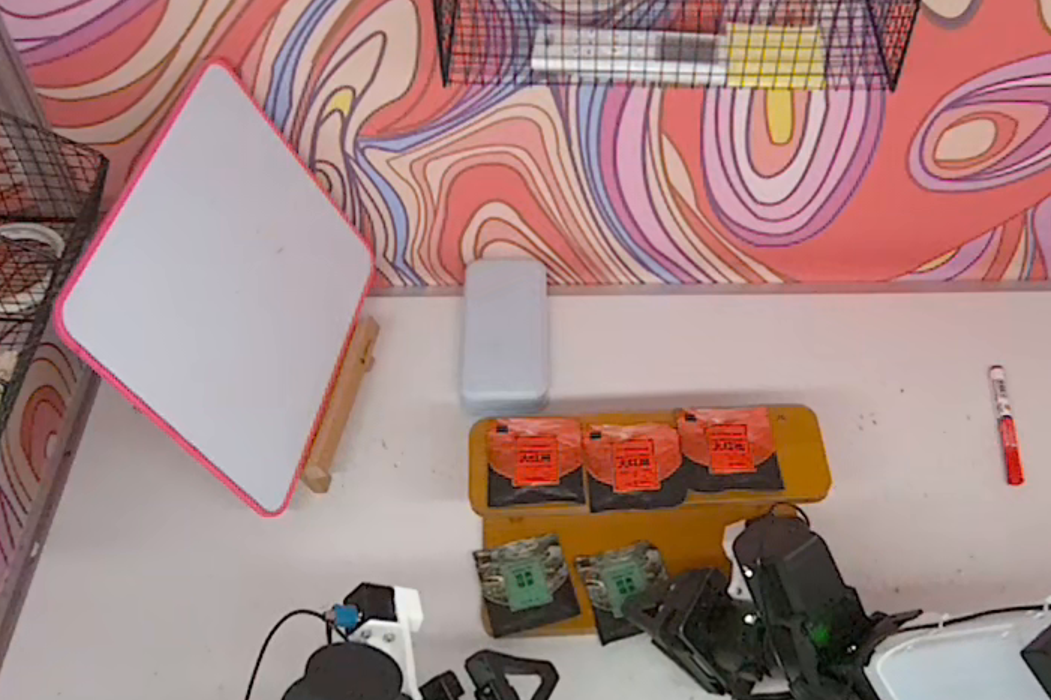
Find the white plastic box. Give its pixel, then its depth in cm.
(507, 300), 119.3 cm
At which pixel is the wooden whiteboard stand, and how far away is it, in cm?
(345, 412), 105.4 cm
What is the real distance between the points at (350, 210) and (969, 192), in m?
0.662
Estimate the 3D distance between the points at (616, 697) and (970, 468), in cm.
41.6
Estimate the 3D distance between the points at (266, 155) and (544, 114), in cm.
27.8
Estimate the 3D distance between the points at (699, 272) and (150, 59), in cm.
60.8
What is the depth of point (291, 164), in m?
1.099
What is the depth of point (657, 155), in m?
1.139
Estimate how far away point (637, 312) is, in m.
1.211
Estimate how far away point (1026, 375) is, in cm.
114.4
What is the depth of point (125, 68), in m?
1.048
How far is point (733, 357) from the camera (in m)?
1.176
